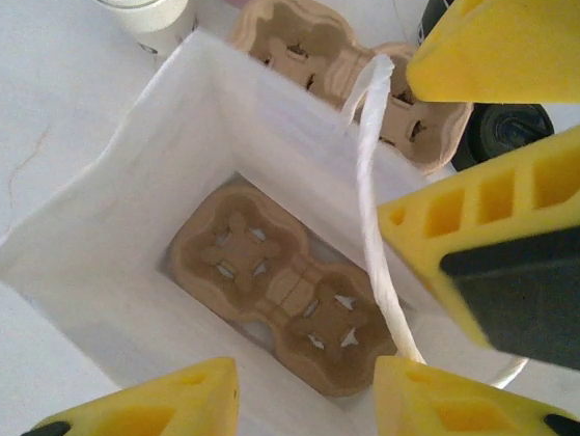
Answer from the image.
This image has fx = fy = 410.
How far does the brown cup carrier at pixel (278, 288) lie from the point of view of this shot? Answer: 36.2 centimeters or so.
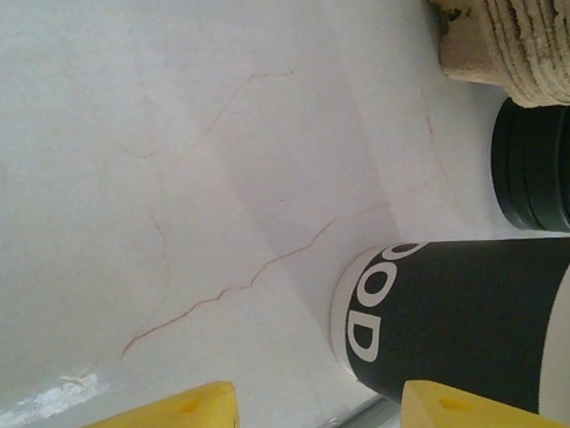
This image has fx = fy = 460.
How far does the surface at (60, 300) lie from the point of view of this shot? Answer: 13.2 centimeters or so.
